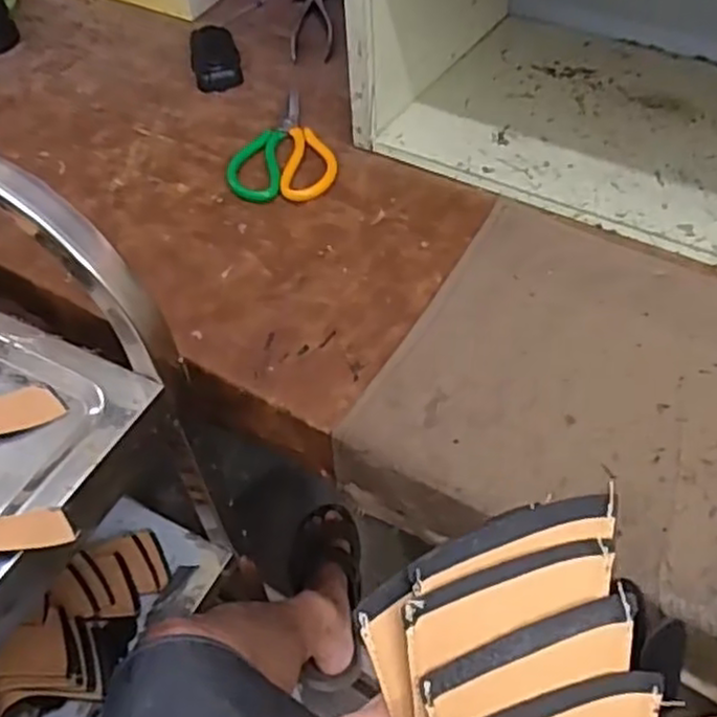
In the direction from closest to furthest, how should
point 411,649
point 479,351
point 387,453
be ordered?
point 411,649 < point 387,453 < point 479,351

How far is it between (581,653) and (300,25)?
82.1 cm

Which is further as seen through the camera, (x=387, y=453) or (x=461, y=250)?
(x=461, y=250)

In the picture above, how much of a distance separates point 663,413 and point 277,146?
1.435 ft

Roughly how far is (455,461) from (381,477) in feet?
0.176

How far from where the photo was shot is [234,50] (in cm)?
84.8

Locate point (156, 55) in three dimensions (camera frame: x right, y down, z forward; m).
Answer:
(-0.234, -0.351, 0.861)

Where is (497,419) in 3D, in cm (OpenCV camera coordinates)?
(10.0, 4.3, 53.5)

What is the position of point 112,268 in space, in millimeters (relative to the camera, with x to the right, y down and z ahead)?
(-157, -57, 474)

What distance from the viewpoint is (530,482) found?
50.4 cm

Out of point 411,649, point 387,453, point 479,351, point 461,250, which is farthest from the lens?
point 461,250

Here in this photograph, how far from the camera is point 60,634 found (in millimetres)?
668

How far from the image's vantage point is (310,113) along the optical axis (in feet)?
2.518

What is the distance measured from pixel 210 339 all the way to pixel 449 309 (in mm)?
192

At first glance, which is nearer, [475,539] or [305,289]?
[475,539]

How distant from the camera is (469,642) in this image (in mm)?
228

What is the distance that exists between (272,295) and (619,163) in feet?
1.141

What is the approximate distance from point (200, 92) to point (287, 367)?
0.404 m

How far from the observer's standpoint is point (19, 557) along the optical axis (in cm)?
44.9

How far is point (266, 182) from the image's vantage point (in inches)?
27.79

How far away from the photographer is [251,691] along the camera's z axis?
1.843ft

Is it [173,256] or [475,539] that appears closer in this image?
[475,539]

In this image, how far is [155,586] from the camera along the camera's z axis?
2.347ft
